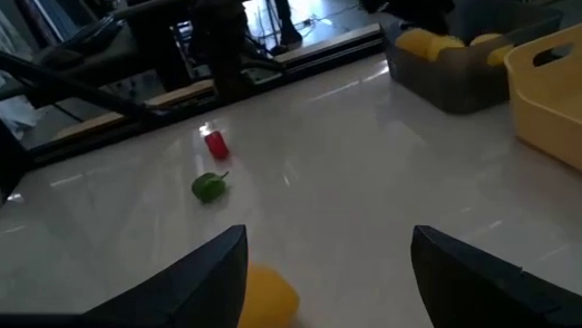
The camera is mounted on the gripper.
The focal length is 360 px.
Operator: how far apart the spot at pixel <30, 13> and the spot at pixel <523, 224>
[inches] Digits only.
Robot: 179
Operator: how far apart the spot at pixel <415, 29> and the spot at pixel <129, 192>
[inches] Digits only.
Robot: 16
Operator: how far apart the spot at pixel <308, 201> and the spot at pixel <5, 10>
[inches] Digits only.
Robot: 178
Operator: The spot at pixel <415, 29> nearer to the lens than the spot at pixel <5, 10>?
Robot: Yep.
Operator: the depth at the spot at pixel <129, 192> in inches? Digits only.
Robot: 18
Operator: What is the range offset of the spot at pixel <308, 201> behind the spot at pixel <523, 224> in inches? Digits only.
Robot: 3
